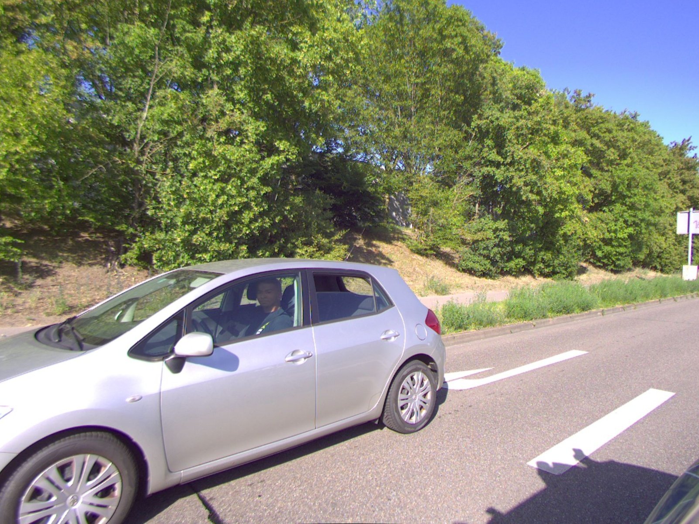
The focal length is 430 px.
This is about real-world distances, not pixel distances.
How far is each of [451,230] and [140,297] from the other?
51.4 ft

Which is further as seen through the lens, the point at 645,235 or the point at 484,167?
the point at 645,235

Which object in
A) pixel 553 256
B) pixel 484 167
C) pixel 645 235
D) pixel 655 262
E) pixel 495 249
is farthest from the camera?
pixel 655 262

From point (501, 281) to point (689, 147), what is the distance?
32362 millimetres

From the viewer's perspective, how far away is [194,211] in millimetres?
9383

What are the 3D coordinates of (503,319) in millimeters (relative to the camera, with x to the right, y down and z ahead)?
(3306, 1186, 9331)

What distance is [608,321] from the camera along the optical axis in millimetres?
10958

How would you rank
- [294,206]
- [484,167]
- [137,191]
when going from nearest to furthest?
[137,191] → [294,206] → [484,167]

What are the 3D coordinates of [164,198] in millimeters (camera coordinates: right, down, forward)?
(-4056, -1348, 9516)

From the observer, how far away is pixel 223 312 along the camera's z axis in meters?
4.31

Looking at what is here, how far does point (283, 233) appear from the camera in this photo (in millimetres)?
12609

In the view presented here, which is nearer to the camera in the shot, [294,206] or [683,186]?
[294,206]

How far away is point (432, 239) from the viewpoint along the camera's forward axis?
1817 cm

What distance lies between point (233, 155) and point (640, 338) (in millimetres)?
9135

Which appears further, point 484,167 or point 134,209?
point 484,167

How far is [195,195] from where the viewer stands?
969cm

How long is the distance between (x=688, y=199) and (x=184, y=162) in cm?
3718

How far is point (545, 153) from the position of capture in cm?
1732

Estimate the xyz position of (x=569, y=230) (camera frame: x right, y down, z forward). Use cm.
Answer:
(1028, -140, 2023)

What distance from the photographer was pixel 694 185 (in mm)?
38123

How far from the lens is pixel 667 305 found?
14.9 metres

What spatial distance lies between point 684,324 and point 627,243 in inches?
771

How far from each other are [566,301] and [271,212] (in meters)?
7.82
